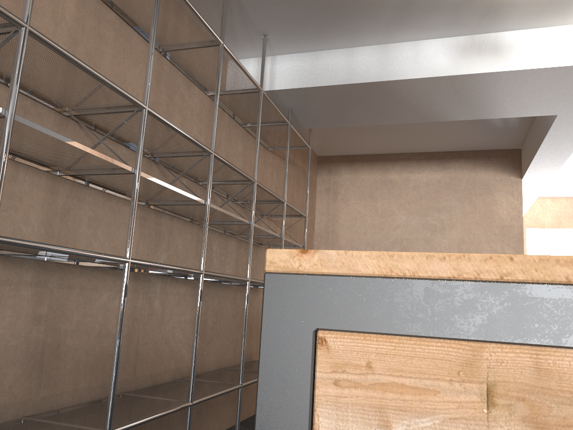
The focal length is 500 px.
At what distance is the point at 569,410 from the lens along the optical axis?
15.9 inches

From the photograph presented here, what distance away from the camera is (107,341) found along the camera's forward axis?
221 cm

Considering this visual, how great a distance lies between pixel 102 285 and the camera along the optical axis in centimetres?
218

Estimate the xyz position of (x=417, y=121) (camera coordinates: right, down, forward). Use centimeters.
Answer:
(97, -68, 367)

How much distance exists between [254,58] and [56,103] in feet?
5.58

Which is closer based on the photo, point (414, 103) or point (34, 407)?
point (34, 407)

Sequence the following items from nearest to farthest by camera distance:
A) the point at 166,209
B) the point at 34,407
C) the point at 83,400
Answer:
the point at 34,407, the point at 83,400, the point at 166,209

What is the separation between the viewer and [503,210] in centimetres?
504

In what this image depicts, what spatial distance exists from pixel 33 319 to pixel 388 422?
1718 millimetres

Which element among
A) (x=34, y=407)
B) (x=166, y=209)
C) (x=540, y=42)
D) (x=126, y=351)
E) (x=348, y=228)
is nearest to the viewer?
(x=34, y=407)

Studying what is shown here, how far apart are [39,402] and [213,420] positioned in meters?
1.57

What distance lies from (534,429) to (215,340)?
9.74 ft

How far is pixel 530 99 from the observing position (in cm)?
318

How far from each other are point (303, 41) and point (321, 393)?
2.92 meters

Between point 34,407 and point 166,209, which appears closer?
point 34,407

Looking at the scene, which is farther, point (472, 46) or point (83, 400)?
point (472, 46)

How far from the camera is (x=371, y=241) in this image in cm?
539

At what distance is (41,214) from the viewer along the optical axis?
185 cm

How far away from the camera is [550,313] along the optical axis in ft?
1.38

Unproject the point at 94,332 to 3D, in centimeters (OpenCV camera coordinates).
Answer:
(-82, 51, 213)

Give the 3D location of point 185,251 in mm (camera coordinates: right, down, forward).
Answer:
(-583, 214, 2863)

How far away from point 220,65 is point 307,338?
2.17 meters

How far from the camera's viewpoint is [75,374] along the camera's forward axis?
2017 mm
